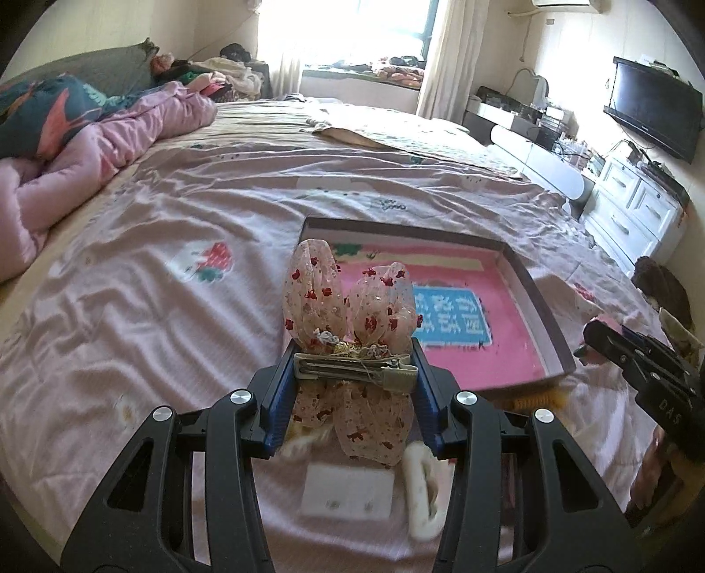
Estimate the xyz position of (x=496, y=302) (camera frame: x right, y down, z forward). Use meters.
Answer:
(0.189, 0.028, 0.318)

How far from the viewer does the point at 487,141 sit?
200.7 centimetres

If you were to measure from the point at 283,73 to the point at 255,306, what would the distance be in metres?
2.63

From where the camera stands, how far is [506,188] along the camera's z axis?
0.63 m

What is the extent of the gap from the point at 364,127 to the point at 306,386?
104.2 cm

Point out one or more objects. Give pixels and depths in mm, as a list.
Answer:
- white earring card (346,492): 146 mm
- bow hair clip (348,309): 114 mm
- white hair clip (423,489): 137 mm

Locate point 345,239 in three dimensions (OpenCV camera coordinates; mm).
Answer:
(-8, -53, 354)

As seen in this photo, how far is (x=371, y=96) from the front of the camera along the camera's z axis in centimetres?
227.5

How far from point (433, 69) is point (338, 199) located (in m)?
2.54

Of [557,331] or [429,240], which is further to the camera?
[429,240]

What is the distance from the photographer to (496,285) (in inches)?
13.53

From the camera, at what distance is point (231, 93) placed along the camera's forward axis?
1.47 meters

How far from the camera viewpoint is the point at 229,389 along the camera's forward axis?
0.19 m

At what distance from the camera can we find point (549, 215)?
578mm

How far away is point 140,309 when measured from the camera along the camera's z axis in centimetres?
22.9

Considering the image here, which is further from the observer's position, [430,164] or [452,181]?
[430,164]

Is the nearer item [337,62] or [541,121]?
[541,121]

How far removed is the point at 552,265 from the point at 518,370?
27.5cm
